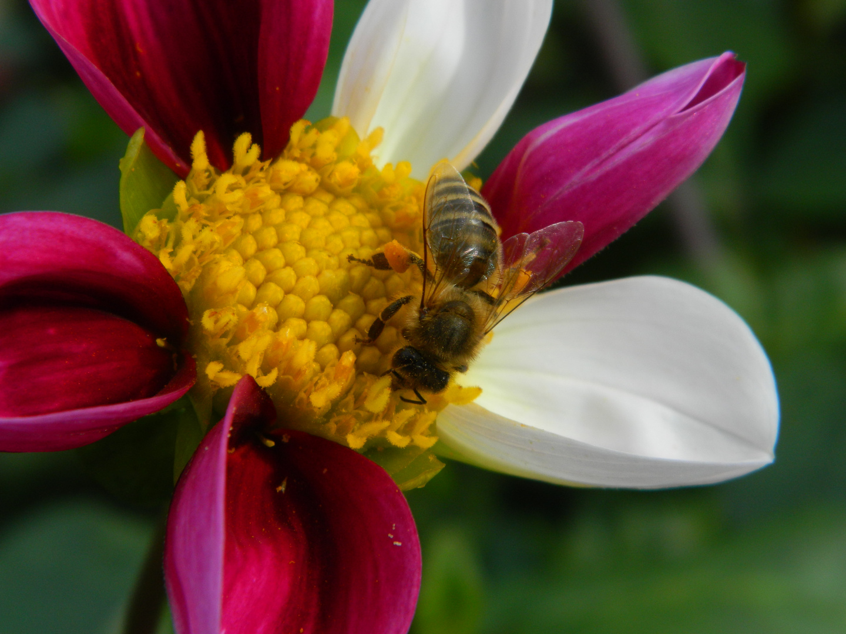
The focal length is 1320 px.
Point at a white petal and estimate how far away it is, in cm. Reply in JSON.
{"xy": [620, 389], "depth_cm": 7.7}
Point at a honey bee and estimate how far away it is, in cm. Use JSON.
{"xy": [463, 282], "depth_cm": 8.0}
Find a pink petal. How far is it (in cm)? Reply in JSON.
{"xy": [617, 154], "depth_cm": 7.6}
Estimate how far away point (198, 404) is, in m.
0.07
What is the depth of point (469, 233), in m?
0.08
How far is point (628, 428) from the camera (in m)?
0.07
